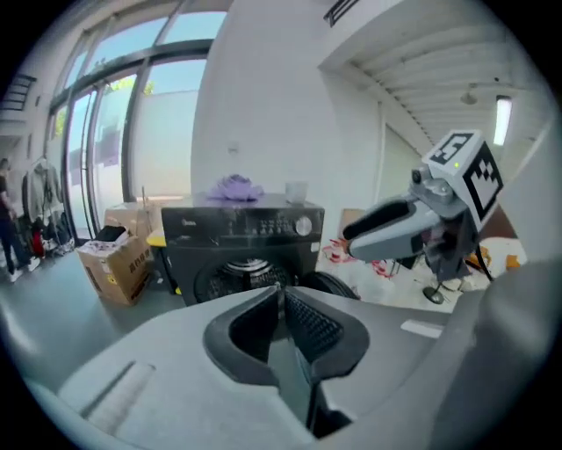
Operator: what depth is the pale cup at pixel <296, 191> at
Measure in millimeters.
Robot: It's roughly 515 millimeters from the lens.
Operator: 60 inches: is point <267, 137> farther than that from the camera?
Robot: No
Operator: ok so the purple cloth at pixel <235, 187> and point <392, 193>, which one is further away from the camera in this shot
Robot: Point <392, 193> is deeper.
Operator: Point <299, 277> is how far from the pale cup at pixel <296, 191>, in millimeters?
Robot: Just about 372 millimeters.
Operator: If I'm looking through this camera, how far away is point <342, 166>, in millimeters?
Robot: Around 1436 millimeters.
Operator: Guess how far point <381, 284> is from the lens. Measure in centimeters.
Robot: Point <381, 284> sits about 80.6 centimeters away.
